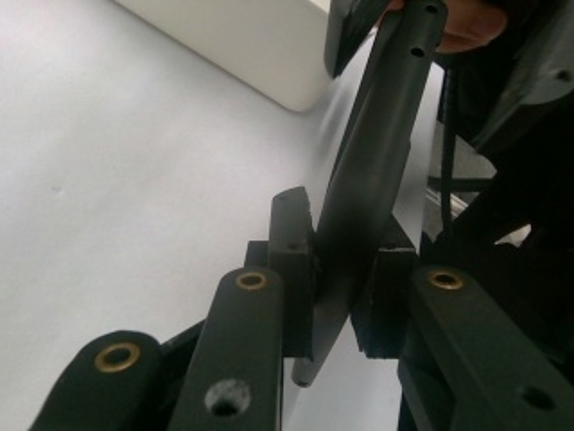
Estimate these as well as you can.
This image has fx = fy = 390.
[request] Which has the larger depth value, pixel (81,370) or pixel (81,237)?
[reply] pixel (81,237)
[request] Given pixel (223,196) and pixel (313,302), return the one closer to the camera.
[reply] pixel (313,302)
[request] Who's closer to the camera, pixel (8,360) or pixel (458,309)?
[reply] pixel (458,309)
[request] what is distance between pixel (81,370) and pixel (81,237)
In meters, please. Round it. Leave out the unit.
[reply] 0.18
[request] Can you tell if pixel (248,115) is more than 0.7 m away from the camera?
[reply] No
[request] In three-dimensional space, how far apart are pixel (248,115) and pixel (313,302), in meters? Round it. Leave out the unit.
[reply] 0.25
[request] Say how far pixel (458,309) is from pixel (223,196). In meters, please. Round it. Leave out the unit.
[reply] 0.21
